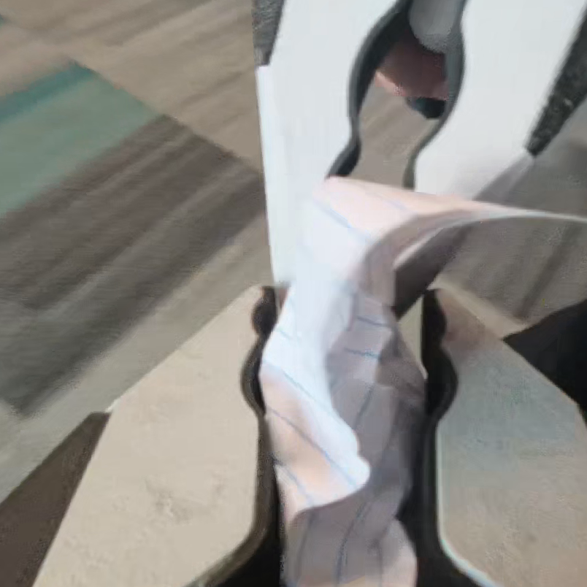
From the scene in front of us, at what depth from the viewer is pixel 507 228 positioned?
1.68 metres

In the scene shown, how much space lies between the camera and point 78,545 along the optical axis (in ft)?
0.24

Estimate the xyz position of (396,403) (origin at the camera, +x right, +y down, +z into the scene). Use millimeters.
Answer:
(17, 18, 90)

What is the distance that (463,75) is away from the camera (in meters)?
0.13

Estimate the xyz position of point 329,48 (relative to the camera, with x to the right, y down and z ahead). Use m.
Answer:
(0.010, -0.053, 0.136)

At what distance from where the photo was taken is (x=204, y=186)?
1.65 metres

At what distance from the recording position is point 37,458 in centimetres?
114.9

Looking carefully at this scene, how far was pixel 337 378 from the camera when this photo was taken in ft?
0.28

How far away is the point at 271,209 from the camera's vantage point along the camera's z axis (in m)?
0.14

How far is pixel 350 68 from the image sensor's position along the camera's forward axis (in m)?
0.14

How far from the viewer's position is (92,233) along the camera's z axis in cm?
150.9

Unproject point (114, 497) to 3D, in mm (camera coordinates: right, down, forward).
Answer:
(-23, 28, 79)
